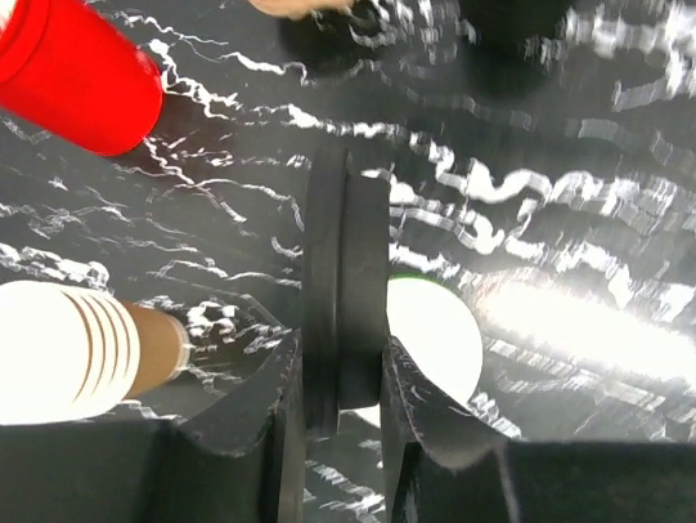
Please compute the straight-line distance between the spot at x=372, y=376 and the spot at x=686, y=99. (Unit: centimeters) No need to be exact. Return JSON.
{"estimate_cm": 37}
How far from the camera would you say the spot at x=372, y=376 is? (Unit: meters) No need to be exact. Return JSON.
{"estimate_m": 0.13}
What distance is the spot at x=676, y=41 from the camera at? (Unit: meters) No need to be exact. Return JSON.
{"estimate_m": 0.38}
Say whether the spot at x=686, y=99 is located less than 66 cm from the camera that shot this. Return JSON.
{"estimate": true}
